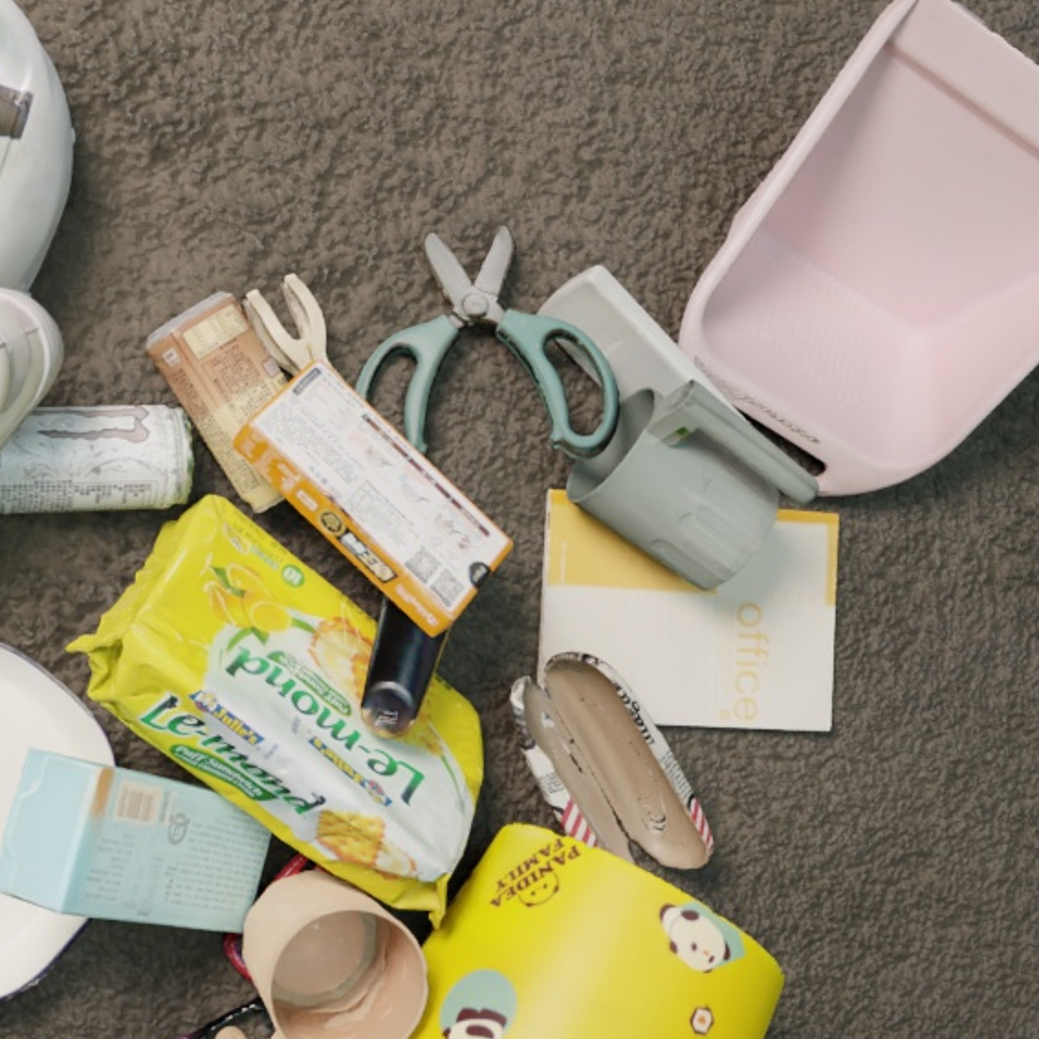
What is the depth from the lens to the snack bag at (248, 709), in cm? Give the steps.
Opposite edges: (134, 578), (465, 847)
Actual size across the line of sight ≈ 23.5 cm
Apparent size = √((465 − 134)² + (847 − 578)²) = 427 px
Focal length ≈ 1680 px
Distance from the camera = focal length × actual size ÷ apparent size = 1680 × 23.5 ÷ 427 = 92.5 cm
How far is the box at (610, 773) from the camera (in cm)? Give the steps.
Opposite edges: (550, 657), (681, 869)
Actual size across the line of sight ≈ 15.1 cm
Apparent size = √((681 − 550)² + (869 − 657)²) = 249 px
Distance from the camera = focal length × actual size ÷ apparent size = 1680 × 15.1 ÷ 249 = 101.9 cm
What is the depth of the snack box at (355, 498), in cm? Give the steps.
Opposite edges: (272, 401), (475, 596)
Actual size across the line of sight ≈ 15.4 cm
Apparent size = √((475 − 272)² + (596 − 401)²) = 281 px
Distance from the camera = focal length × actual size ÷ apparent size = 1680 × 15.4 ÷ 281 = 92.1 cm
